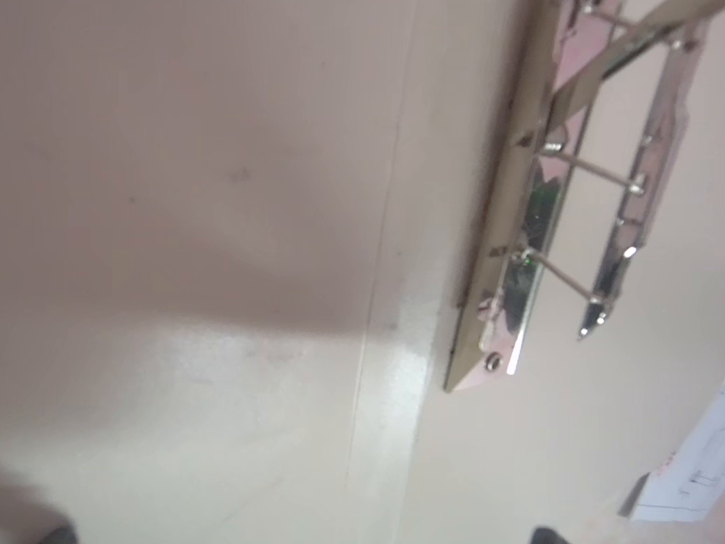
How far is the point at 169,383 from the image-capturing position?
0.08 m

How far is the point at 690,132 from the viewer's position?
145 mm

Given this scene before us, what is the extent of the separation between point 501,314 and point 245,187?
0.233 feet

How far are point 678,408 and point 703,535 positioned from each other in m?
0.24

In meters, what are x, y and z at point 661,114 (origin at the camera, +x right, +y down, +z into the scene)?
(0.074, -0.037, 0.132)

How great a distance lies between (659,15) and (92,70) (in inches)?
3.67

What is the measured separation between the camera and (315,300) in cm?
8.9

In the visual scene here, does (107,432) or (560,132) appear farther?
(560,132)

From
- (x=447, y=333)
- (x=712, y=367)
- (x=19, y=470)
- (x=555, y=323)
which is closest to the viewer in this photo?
(x=19, y=470)

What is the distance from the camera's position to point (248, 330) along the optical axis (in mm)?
82

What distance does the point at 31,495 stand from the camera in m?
0.07

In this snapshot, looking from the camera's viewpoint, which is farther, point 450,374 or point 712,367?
point 712,367

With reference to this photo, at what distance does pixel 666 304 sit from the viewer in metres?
0.18

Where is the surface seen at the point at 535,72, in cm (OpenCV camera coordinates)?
(3.3, -3.7, 10.1)

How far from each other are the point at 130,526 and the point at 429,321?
0.07 meters

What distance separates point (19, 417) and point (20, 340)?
0.48 inches

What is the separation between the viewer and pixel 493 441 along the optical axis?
153mm

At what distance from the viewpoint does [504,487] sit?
0.564ft

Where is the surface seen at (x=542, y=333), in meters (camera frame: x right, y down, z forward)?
(0.050, 0.017, 0.142)

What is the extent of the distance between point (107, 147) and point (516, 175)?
81 millimetres

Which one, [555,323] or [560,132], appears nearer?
[560,132]

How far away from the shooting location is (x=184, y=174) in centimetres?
6.7

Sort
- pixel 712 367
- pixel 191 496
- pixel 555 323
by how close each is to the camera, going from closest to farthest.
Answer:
pixel 191 496, pixel 555 323, pixel 712 367
